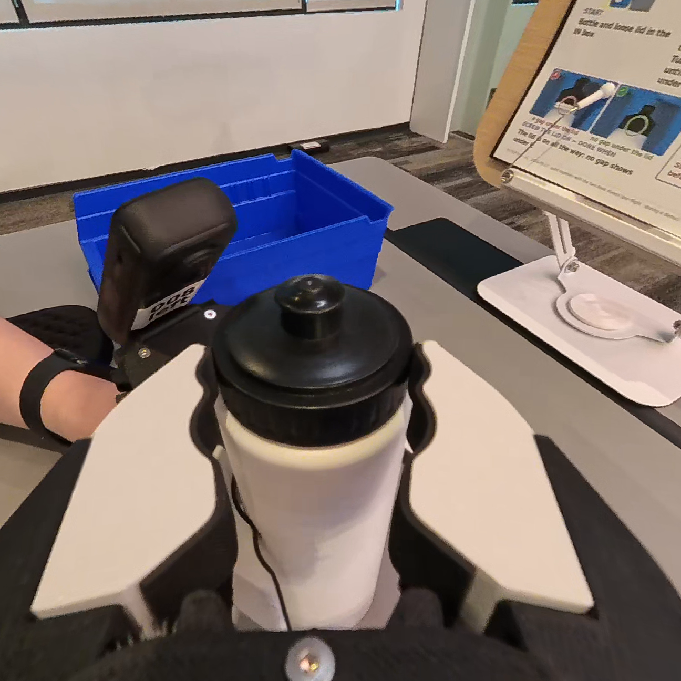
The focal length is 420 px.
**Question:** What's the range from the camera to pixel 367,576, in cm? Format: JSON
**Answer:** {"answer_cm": 18.6}

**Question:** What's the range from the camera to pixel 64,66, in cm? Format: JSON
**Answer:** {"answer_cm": 221.4}

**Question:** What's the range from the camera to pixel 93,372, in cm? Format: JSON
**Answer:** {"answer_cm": 29.9}

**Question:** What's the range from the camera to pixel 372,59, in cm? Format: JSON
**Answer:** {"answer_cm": 312.8}

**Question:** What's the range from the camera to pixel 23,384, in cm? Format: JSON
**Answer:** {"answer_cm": 28.5}

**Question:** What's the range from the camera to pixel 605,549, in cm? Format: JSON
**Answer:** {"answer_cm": 6.8}

